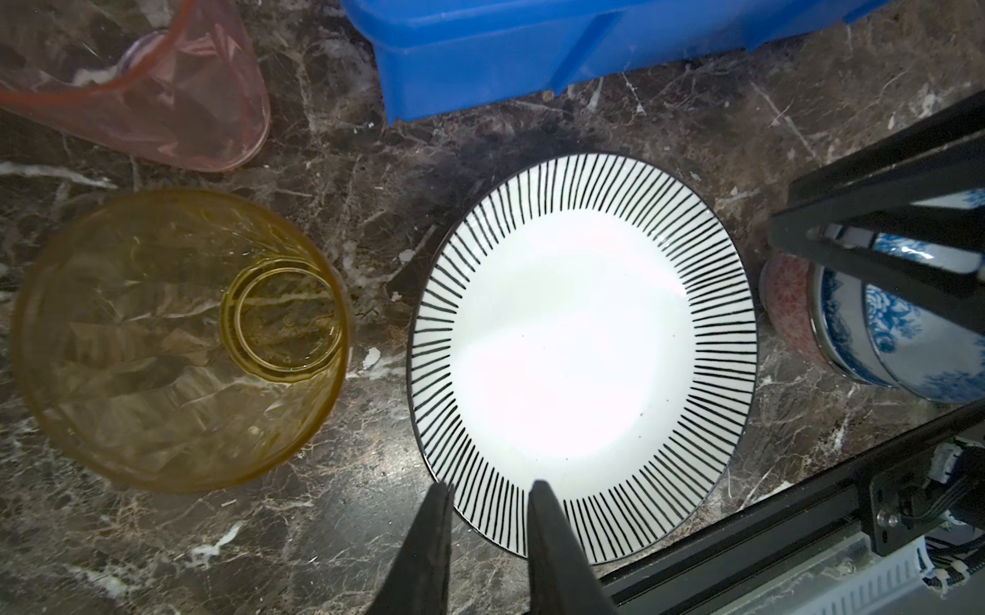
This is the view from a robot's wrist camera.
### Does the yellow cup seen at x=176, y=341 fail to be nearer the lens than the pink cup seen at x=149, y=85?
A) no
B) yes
B) yes

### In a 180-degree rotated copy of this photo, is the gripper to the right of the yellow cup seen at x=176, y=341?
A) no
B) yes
A) no

